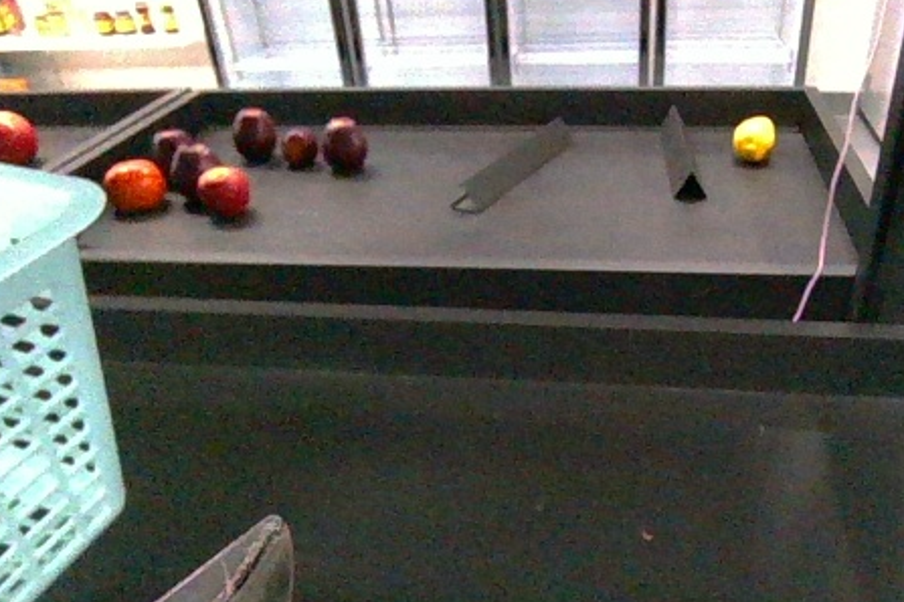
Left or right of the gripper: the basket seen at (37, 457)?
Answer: It's left for the basket seen at (37, 457).
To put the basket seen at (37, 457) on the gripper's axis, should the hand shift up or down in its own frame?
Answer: Go down.
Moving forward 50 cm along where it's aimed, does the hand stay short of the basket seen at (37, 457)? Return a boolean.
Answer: false
